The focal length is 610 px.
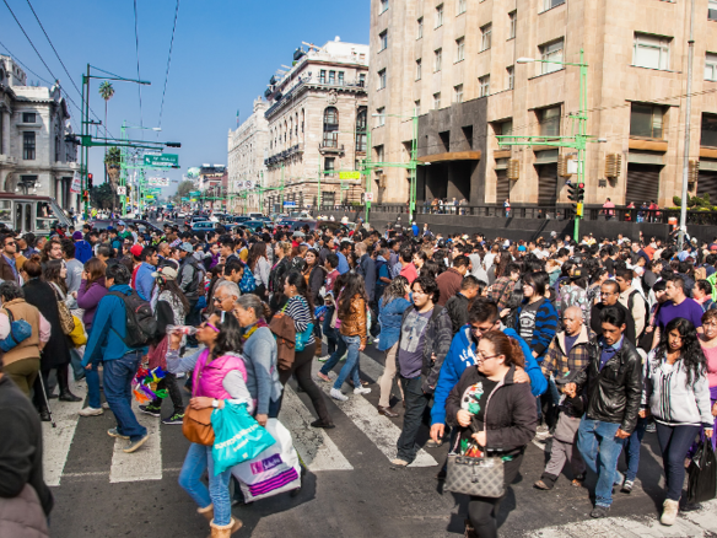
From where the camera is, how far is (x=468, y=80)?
42.5m

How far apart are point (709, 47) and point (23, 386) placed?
3646 cm

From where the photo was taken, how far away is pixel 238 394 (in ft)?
14.3

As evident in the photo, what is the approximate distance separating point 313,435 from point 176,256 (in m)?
5.06

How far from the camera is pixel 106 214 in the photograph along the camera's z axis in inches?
2715

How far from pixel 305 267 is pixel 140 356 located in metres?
4.94

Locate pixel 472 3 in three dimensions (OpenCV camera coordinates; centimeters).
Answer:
(761, -1787, 4170)

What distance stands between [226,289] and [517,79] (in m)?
34.1

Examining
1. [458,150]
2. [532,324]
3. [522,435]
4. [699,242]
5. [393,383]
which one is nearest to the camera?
[522,435]

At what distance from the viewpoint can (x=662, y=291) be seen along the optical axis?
324 inches

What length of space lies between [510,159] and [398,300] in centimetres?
3197

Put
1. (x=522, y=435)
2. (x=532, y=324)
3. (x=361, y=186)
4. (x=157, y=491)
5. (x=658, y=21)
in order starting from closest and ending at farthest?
1. (x=522, y=435)
2. (x=157, y=491)
3. (x=532, y=324)
4. (x=658, y=21)
5. (x=361, y=186)

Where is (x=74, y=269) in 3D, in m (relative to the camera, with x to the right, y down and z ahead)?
(-4.79, 0.01, 10.19)

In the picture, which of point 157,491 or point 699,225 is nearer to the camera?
point 157,491

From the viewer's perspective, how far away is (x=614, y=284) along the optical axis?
22.9 feet

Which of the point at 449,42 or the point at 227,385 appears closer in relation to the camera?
the point at 227,385

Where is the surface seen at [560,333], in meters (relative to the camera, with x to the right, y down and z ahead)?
(2.02, 0.65, 6.23)

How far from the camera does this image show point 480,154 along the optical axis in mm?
40652

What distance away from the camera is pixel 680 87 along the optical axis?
3199cm

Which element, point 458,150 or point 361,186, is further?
point 361,186

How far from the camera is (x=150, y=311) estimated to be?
6.87 metres

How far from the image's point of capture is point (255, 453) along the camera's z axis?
434cm

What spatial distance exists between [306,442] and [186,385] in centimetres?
264
